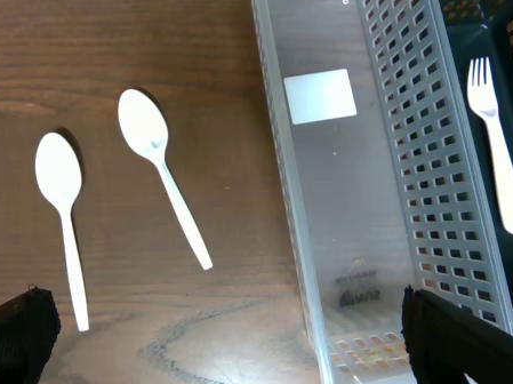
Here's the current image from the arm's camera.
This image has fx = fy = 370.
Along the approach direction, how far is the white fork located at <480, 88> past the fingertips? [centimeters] It's 26.8 cm.
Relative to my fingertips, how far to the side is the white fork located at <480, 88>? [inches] Best guess: 9.2 in right.
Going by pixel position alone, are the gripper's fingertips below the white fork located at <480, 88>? Yes.
